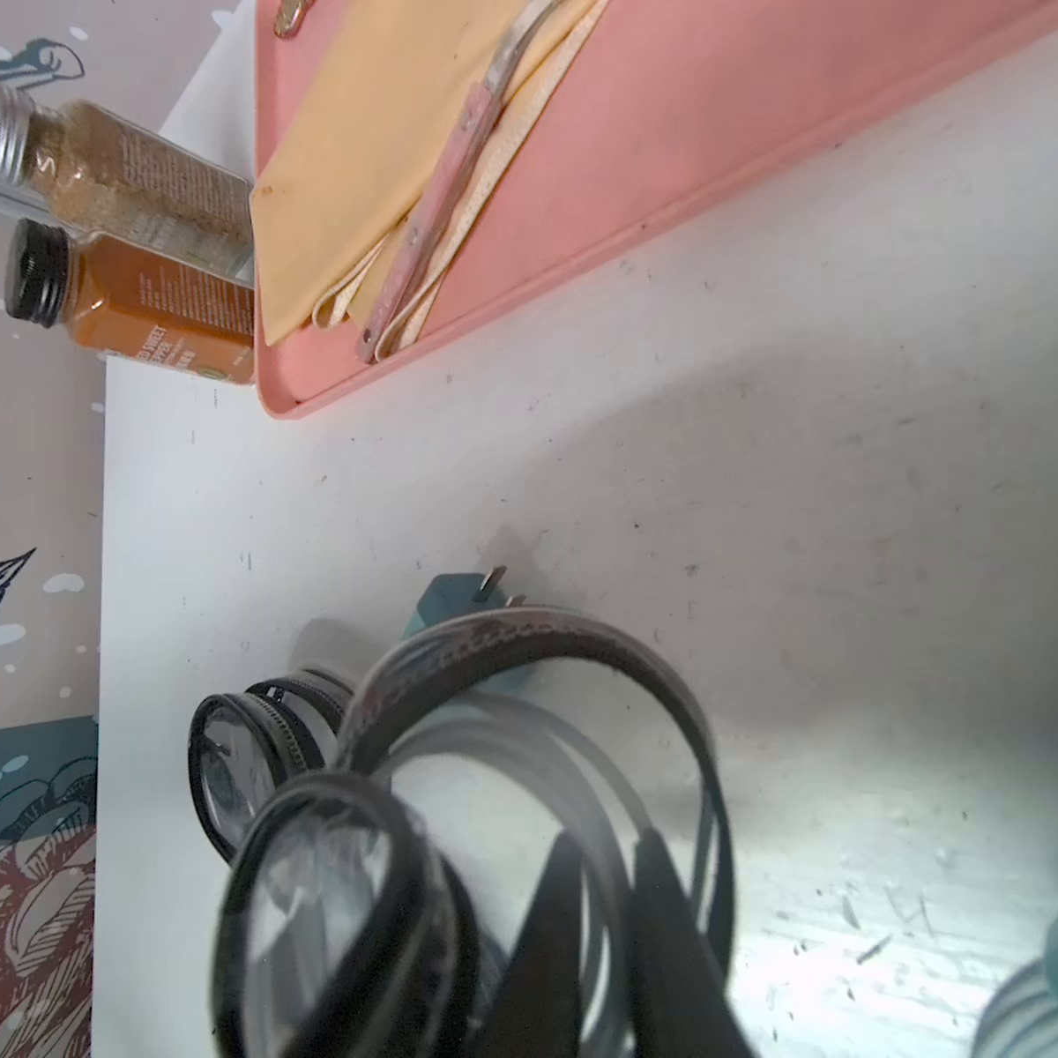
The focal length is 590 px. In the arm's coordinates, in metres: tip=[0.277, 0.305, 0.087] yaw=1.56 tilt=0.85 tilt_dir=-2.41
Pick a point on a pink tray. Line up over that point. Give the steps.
Pink tray: pixel (706, 90)
Going straight down, the gripper lands at: (783, 762)
Offset right in the image ≈ -0.014 m
Offset up in the image ≈ 0.180 m
Image right, in the arm's axes = (cos(yaw), sin(yaw)) = (cos(1.56), sin(1.56)) = (0.011, 1.000)
Image up, in the arm's axes = (-sin(yaw), cos(yaw)) = (-1.000, 0.011)
Move = offset right × image right + offset up × image up = -0.014 × (0.011, 1.000) + 0.180 × (-1.000, 0.011) = (-0.180, -0.012) m
New position = tip + move = (0.277, 0.305) + (-0.180, -0.012) = (0.097, 0.293) m
Length of the move = √((-0.180)² + (-0.012)²) = 0.180 m
Lined up already (within 0.02 m)? 0.180 ≥ 0.02, so no
